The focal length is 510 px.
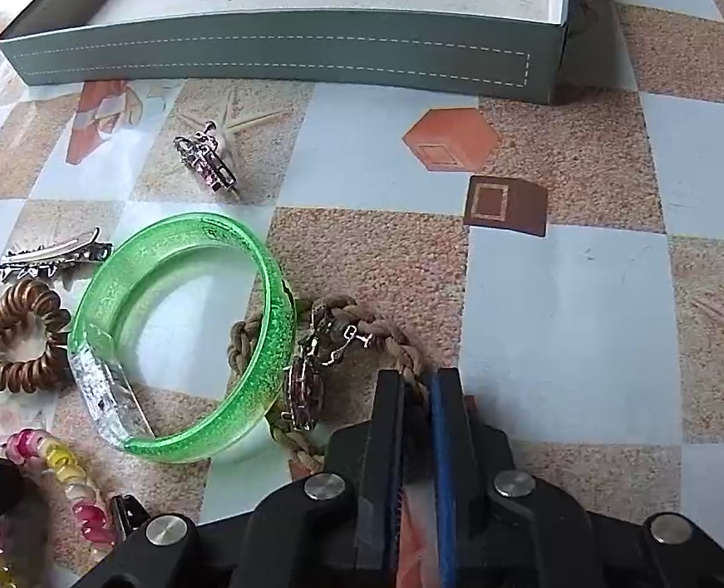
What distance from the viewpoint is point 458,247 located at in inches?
5.89

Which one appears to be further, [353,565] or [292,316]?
[292,316]

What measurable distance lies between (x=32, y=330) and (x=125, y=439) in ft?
0.245

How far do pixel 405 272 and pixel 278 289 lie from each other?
0.128 ft

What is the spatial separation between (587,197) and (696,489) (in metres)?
0.096

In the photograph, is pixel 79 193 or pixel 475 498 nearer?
pixel 475 498

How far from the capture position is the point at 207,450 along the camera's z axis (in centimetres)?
12.5

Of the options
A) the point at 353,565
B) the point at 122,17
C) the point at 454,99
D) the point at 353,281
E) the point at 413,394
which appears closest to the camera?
the point at 353,565

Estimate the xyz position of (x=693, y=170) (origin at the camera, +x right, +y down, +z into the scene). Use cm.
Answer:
(11.5, -4.2, 14.7)

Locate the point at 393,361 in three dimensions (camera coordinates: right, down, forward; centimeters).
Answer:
(0.8, 1.8, 13.5)

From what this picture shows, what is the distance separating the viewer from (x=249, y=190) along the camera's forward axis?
0.564ft

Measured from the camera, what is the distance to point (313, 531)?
73mm

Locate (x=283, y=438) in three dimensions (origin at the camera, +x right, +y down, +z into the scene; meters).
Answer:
(-0.021, 0.038, 0.130)

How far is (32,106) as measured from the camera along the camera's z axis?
22.7cm

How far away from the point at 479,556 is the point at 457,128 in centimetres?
14.2

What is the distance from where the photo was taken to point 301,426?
0.422ft

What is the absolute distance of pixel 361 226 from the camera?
158 millimetres

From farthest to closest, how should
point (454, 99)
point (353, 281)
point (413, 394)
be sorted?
1. point (454, 99)
2. point (353, 281)
3. point (413, 394)

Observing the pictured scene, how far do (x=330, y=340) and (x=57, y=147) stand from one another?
0.173 m

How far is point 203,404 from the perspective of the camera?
14.1 centimetres

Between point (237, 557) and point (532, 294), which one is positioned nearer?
point (237, 557)

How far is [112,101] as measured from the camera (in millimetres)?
211

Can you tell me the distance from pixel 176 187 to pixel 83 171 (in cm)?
5.5
